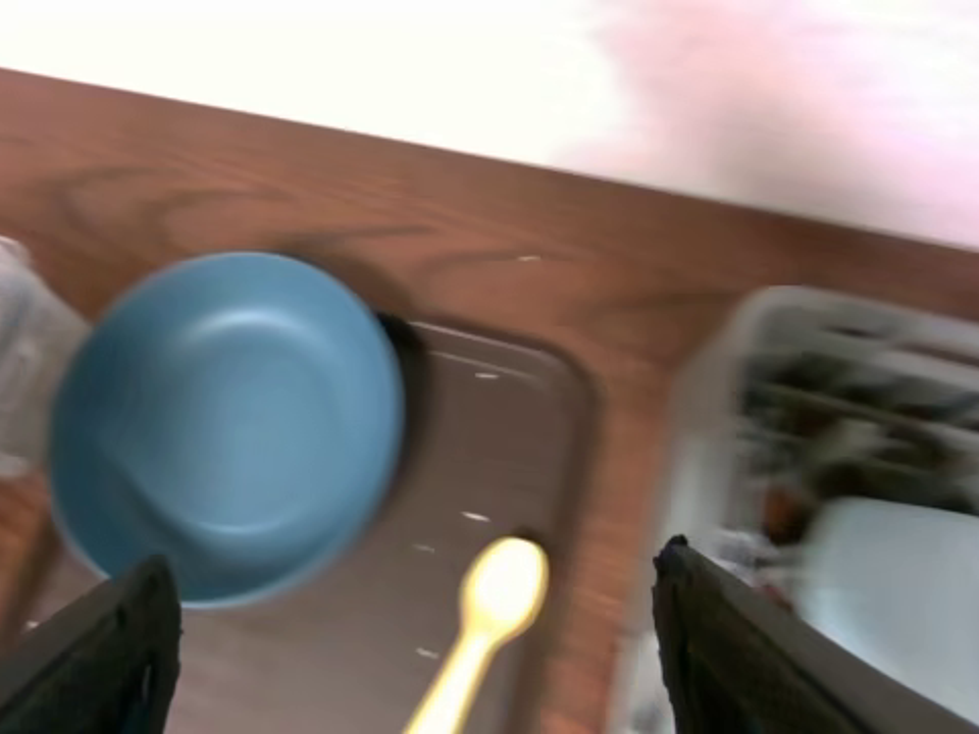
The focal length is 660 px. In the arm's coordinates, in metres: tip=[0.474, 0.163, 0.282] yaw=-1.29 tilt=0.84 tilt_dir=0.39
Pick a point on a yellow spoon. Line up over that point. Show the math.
Yellow spoon: at (502, 590)
Going straight down, the gripper lands at: (467, 636)
Gap right in the image ≈ 0.019 m
Gap up in the image ≈ 0.023 m
Image right, in the arm's axes = (cos(yaw), sin(yaw)) = (cos(-1.29), sin(-1.29)) = (0.277, -0.961)
Image up, in the arm's axes = (-sin(yaw), cos(yaw)) = (0.961, 0.277)
Move = gap right × image right + gap up × image up = 0.019 × (0.277, -0.961) + 0.023 × (0.961, 0.277) = (0.027, -0.012) m
Goal = tip + move = (0.474, 0.163) + (0.027, -0.012) = (0.501, 0.151) m
Distance to move = √(0.027² + (-0.012)²) = 0.030 m
Lined up already (within 0.02 m)? 0.030 ≥ 0.02, so no
